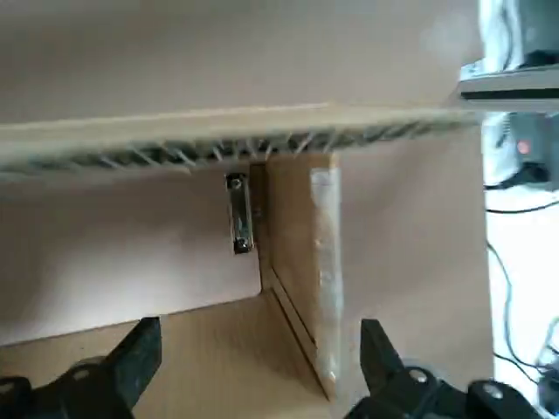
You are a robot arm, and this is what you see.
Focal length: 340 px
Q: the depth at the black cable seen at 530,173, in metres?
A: 0.486 metres
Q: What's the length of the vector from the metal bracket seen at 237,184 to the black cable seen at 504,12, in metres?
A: 0.402 metres
